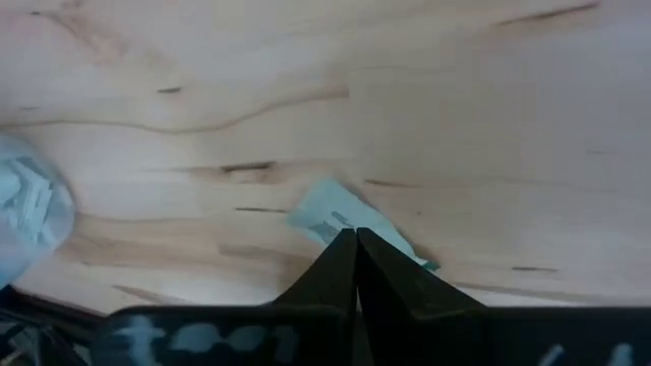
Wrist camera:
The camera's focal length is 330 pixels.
hey which is further back, the surface at x=188, y=217 or the surface at x=398, y=206
A. the surface at x=398, y=206 B. the surface at x=188, y=217
B. the surface at x=188, y=217
hey which is further back, the surface at x=487, y=228 or the surface at x=440, y=55
A. the surface at x=487, y=228 B. the surface at x=440, y=55
A. the surface at x=487, y=228
How far would I have to move to get from the surface at x=591, y=231 to the surface at x=487, y=228 in a straight line?
A. 125 mm B. 59 mm C. 28 mm
C. 28 mm
does the surface at x=591, y=231 sit further than 50 mm away from the lens
A. Yes B. No
A. Yes
i need the depth for the surface at x=332, y=247
A. 88 mm B. 48 mm
A. 88 mm
Find the distance between the surface at x=359, y=108 and the camera.
A. 201 mm B. 30 mm C. 56 mm D. 106 mm
D. 106 mm
